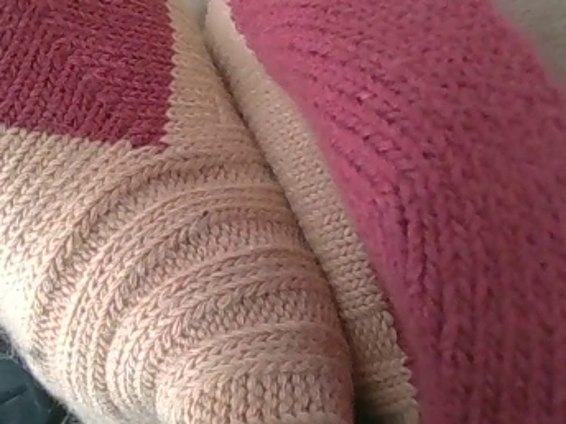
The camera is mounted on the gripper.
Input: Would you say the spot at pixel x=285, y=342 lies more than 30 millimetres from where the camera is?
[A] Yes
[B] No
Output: [A] Yes
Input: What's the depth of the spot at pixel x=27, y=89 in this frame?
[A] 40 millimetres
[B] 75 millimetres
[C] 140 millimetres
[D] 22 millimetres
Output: [B] 75 millimetres
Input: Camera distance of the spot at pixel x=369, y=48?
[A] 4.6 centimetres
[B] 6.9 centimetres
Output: [B] 6.9 centimetres
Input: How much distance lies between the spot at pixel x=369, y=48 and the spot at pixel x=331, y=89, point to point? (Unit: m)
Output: 0.006 metres
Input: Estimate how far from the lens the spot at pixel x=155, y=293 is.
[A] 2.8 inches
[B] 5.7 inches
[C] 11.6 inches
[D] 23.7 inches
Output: [A] 2.8 inches
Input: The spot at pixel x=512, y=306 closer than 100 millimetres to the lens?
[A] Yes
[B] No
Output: [A] Yes
